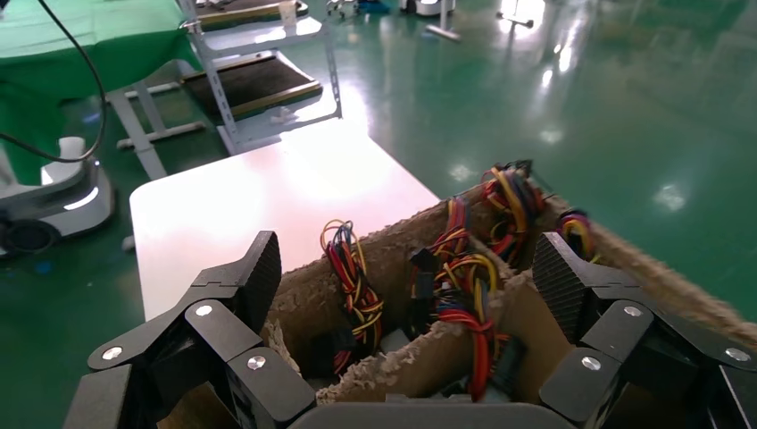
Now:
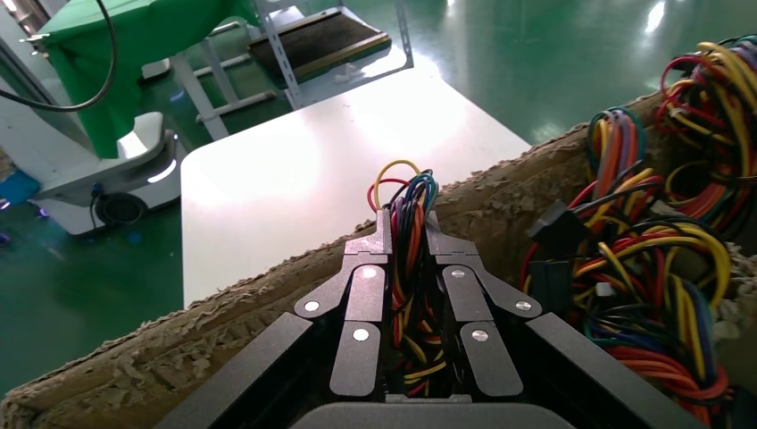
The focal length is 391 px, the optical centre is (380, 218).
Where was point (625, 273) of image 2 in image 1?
[453, 277]
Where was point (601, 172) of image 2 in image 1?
[447, 228]
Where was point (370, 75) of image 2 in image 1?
[302, 119]
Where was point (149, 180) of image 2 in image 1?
[66, 208]
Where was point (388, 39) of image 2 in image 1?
[320, 87]
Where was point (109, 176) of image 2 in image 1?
[18, 202]
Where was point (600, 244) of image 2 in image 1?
[444, 264]
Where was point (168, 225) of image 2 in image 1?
[84, 254]
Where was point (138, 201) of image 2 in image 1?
[50, 228]
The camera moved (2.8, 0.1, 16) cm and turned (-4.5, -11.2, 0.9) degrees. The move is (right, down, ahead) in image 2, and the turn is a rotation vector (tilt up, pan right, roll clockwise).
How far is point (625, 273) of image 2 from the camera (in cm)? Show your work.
Match in image 1: (453, 277)
Lens distortion: small
Corrected for the turn = (453, 277) rotated by (4.5, 11.2, -0.9) degrees = (536, 246)
Disparity in x = 536 - 625 = -89 px
Pixels from centre = 536 - 380 = 156 px
Depth = (focal length · move right - pixels from centre · move ahead) / disparity = (391 · 2.8 - 156 · 16) / (-89) = (1094.8 - 2496) / (-89) = -1401.2 / (-89) = 15.7 cm
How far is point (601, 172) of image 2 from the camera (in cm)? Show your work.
Match in image 1: (447, 228)
Lens distortion: small
Corrected for the turn = (447, 228) rotated by (4.5, 11.2, -0.9) degrees = (530, 195)
Disparity in x = 530 - 601 = -71 px
Pixels from centre = 530 - 380 = 150 px
Depth = (focal length · move right - pixels from centre · move ahead) / disparity = (391 · 2.8 - 150 · 16) / (-71) = (1094.8 - 2400) / (-71) = -1305.2 / (-71) = 18.4 cm
